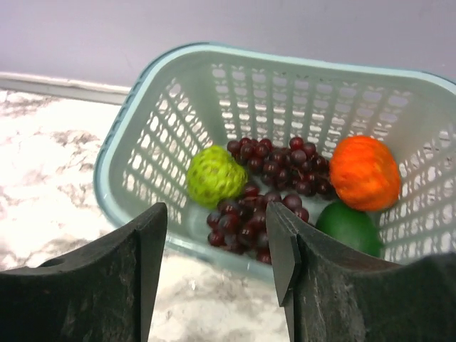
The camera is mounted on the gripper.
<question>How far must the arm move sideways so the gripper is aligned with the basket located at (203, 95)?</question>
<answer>Taken left-right from the claw, the basket located at (203, 95) is located 0.020m to the left.</answer>
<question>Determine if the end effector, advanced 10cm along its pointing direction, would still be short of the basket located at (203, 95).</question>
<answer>Yes</answer>
